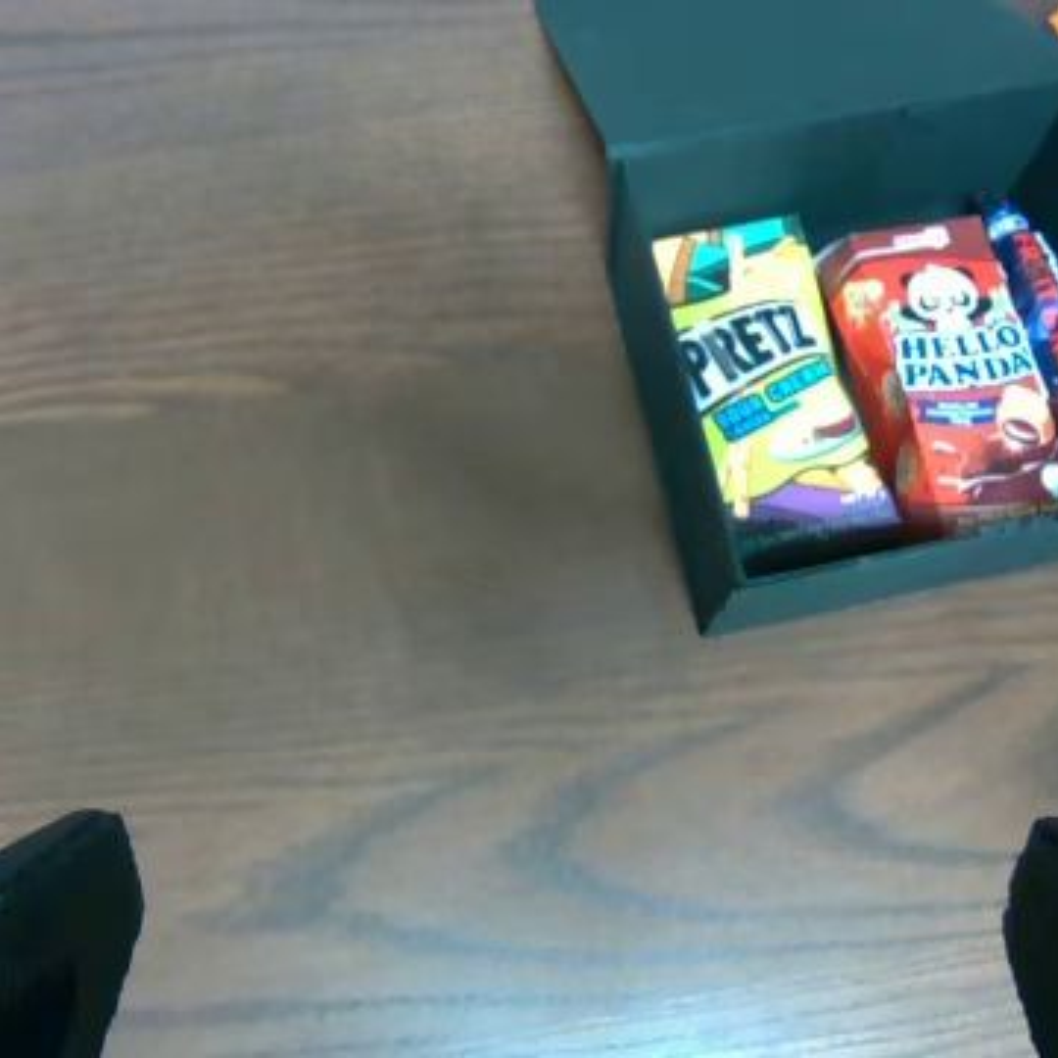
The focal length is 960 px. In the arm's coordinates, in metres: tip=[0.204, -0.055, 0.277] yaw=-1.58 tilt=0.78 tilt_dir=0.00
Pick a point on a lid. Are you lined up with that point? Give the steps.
Lid: at (692, 69)
Going straight down, the gripper lands at: (563, 855)
Offset right in the image ≈ 0.053 m
Offset up in the image ≈ 0.321 m
Image right, in the arm's axes = (cos(yaw), sin(yaw)) = (cos(-1.58), sin(-1.58)) = (-0.009, -1.000)
Image up, in the arm's axes = (-sin(yaw), cos(yaw)) = (1.000, -0.009)
Move = offset right × image right + offset up × image up = 0.053 × (-0.009, -1.000) + 0.321 × (1.000, -0.009) = (0.321, -0.056) m
Goal = tip + move = (0.204, -0.055) + (0.321, -0.056) = (0.525, -0.111) m
Distance to move = √(0.321² + (-0.056)²) = 0.326 m
Lined up (within 0.02 m)? 0.326 ≥ 0.02, so no
